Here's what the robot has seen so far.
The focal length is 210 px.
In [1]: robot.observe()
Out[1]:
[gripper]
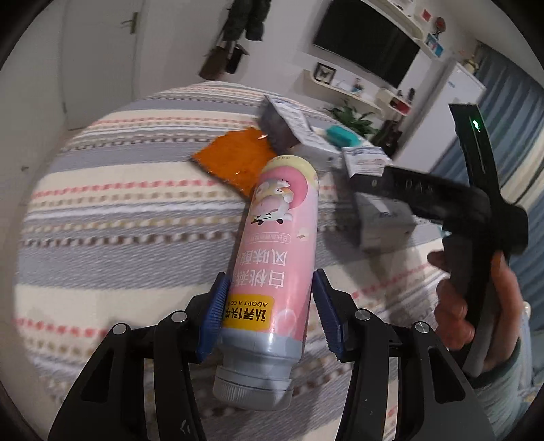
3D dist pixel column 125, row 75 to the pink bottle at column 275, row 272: 194.7 cm
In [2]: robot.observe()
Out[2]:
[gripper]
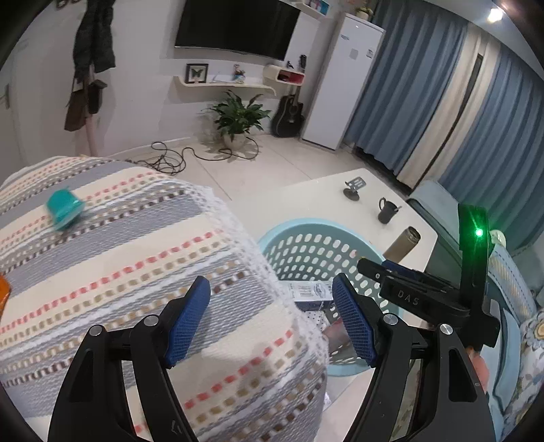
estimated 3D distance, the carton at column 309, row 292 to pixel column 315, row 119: 224.8 cm
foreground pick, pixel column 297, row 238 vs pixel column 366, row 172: pixel column 297, row 238
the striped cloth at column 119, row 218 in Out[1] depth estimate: 13.5 cm
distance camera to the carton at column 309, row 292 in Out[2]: 41.3 cm
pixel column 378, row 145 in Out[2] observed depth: 222.9 cm
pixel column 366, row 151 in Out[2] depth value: 233.9 cm
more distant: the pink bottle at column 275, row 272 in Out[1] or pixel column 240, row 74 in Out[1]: pixel column 240, row 74 in Out[1]
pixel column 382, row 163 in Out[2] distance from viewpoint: 232.9 cm
